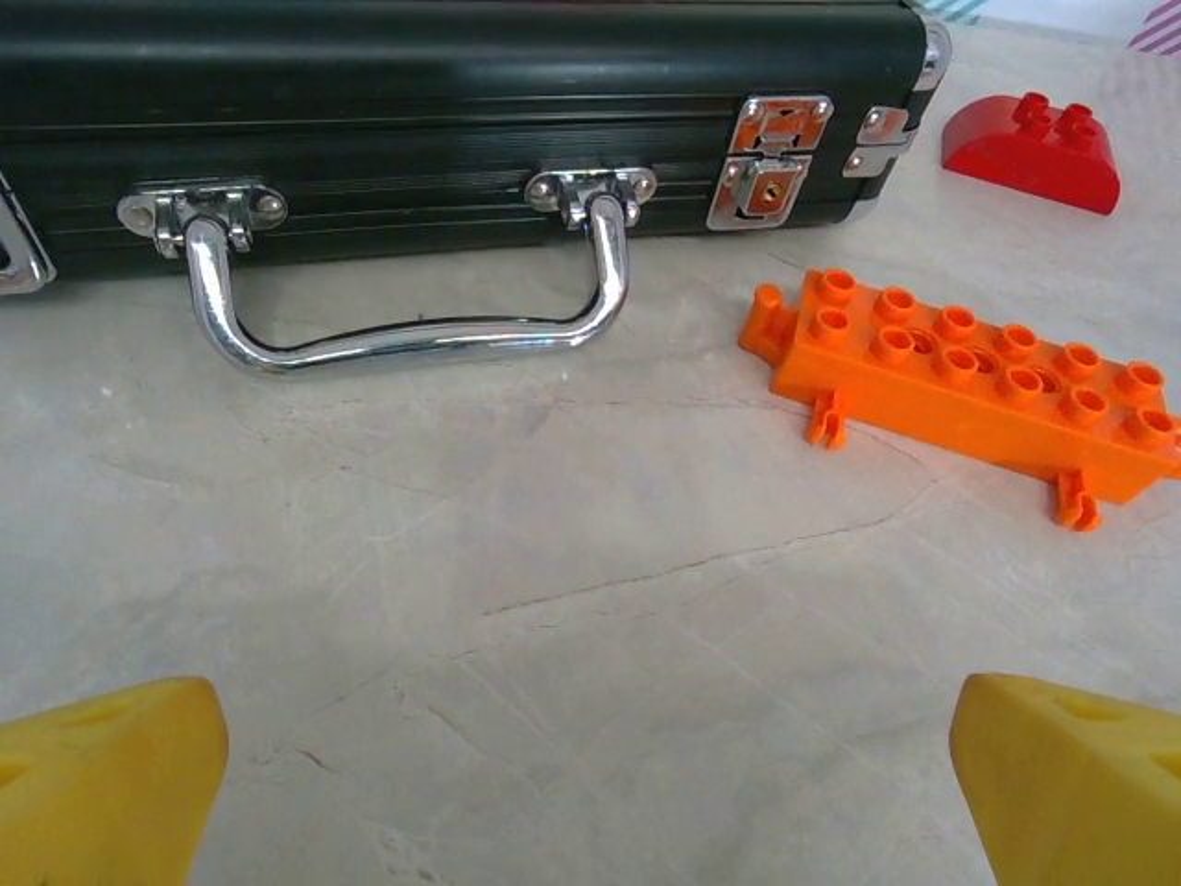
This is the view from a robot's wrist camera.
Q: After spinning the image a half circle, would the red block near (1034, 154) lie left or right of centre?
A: left
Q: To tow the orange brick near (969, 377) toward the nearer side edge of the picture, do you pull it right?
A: yes
